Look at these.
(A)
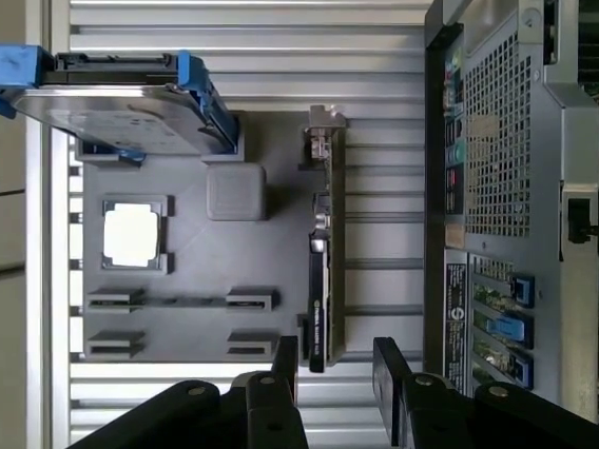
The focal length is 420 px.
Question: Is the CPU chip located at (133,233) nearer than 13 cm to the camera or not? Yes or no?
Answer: No

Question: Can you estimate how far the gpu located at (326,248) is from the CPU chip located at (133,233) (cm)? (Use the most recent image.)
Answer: 16.0 cm

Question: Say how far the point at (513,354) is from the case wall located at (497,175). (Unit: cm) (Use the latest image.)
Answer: 10.0 cm

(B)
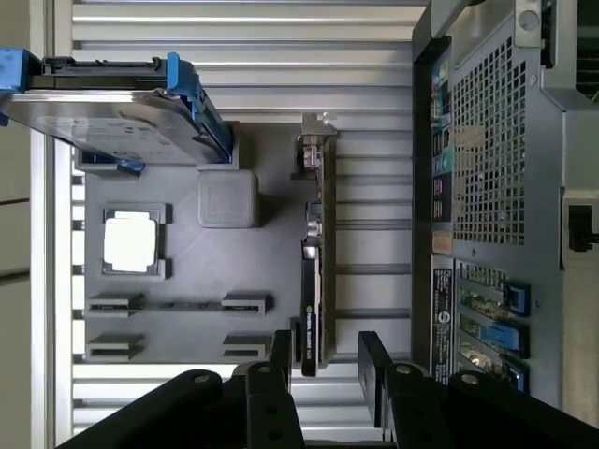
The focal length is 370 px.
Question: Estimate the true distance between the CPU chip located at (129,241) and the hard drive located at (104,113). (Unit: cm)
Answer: 14.1 cm

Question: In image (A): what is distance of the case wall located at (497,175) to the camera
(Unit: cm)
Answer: 23.9 cm

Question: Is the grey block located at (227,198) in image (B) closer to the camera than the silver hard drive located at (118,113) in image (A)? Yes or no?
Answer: Yes

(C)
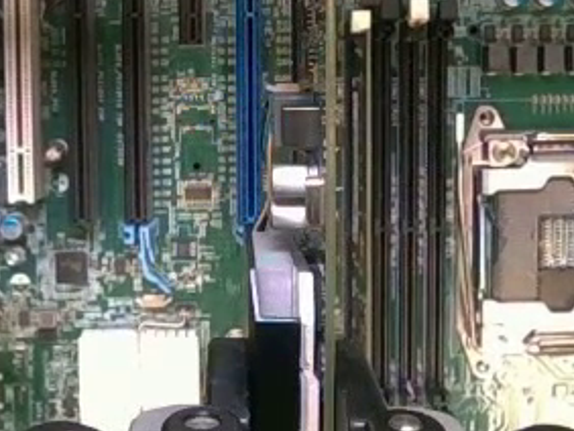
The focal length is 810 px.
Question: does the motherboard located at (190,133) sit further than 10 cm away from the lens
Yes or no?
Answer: Yes

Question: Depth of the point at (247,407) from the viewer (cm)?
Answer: 13.7 cm

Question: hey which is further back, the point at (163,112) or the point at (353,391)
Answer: The point at (163,112)

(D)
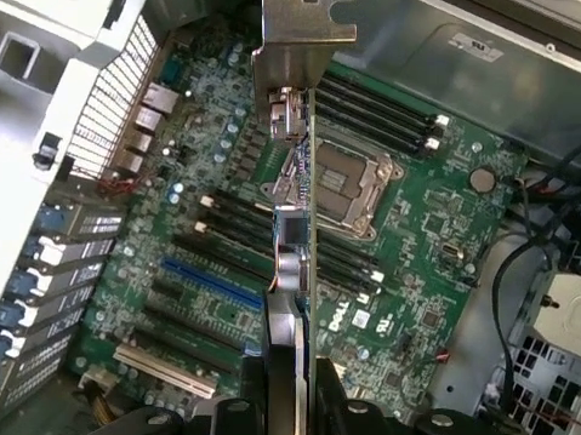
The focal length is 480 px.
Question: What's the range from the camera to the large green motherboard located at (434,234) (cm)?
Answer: 40.4 cm

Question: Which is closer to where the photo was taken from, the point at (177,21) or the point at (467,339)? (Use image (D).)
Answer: The point at (177,21)

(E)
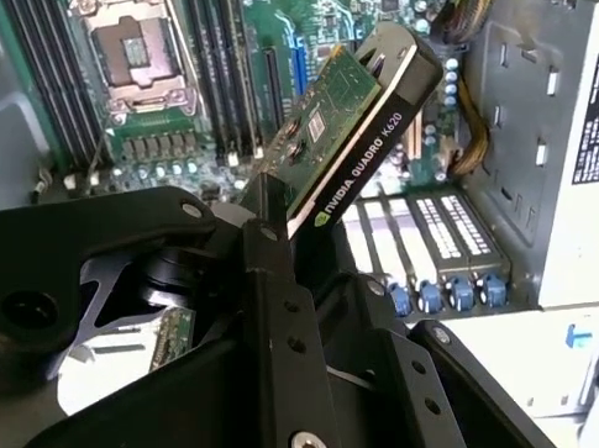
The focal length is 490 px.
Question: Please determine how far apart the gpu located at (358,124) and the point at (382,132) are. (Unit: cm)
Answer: 0.7 cm

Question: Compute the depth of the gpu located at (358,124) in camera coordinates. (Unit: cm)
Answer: 13.0 cm

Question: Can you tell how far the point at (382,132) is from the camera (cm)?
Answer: 12.9 cm

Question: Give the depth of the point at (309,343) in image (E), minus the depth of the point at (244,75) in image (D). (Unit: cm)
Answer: -30.9 cm

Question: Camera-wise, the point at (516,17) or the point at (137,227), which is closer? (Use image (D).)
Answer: The point at (516,17)

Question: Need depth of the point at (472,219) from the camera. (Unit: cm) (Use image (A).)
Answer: 27.4 cm

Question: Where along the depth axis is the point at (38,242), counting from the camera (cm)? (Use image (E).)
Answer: 7.6 cm

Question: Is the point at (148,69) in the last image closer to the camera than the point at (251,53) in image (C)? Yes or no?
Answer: No

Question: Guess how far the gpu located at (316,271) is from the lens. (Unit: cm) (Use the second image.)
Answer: 24.5 cm

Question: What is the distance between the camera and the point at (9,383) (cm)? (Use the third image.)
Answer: 30.5 cm

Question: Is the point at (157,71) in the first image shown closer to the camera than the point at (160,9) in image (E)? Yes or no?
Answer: Yes

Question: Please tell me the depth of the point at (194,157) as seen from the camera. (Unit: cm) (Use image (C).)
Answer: 29.4 cm

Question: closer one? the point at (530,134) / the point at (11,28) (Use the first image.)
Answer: The point at (530,134)

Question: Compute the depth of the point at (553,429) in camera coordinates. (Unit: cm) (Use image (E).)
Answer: 61.9 cm

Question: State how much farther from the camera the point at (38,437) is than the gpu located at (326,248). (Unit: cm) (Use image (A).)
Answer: 8.7 cm

